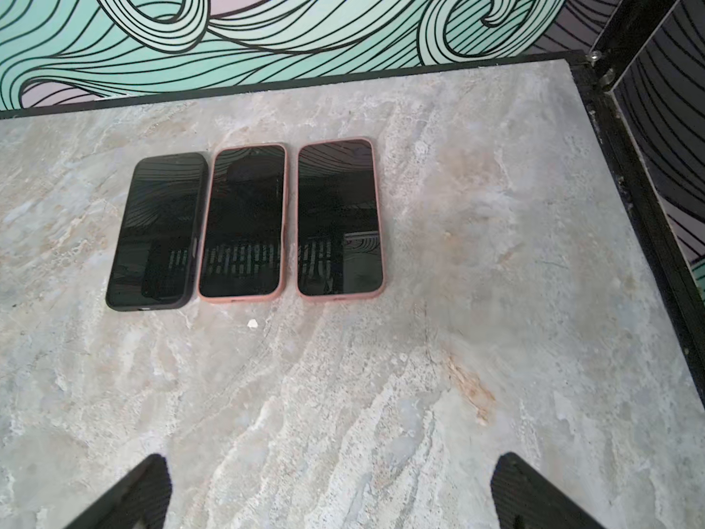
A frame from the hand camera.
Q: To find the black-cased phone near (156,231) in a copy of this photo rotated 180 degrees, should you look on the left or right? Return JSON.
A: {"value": "right"}
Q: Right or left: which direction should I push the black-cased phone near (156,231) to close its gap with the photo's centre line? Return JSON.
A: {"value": "right"}
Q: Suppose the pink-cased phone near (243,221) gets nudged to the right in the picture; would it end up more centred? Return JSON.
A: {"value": "yes"}
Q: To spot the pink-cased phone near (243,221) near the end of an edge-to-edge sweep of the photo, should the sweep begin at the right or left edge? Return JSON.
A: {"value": "right"}
